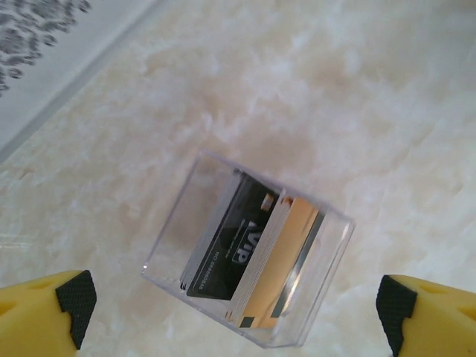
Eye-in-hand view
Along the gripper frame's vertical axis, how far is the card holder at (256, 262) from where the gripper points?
Down: 60 mm.
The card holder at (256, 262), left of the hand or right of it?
Right.
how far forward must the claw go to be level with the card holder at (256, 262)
80 mm.
